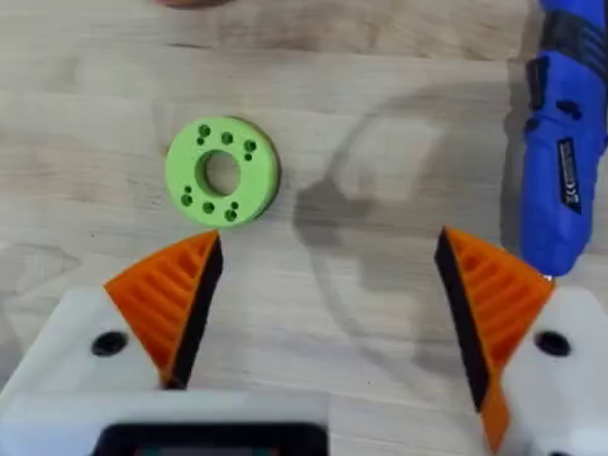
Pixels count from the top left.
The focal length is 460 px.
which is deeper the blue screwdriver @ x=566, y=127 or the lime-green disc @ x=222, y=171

The lime-green disc

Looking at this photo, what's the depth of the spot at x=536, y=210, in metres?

0.310 m

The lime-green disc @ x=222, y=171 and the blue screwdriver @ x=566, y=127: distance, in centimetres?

25.5 cm

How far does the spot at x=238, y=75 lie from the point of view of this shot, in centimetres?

36.9 cm

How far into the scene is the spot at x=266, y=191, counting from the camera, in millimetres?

360 mm

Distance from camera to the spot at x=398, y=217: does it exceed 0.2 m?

Yes

